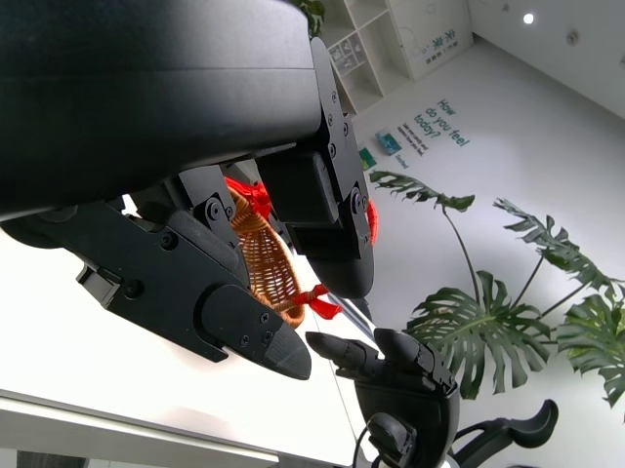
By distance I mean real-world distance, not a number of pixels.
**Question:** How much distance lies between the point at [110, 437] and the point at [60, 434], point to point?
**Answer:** 3.2 cm

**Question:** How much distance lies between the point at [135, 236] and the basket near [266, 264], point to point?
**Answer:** 41.8 cm

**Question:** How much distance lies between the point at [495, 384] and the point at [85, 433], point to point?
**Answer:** 154.3 cm

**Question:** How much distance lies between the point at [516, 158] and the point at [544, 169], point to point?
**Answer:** 22.8 cm

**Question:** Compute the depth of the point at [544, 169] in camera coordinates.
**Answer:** 281.2 cm

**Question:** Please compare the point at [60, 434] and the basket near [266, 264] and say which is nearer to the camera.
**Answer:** the point at [60, 434]

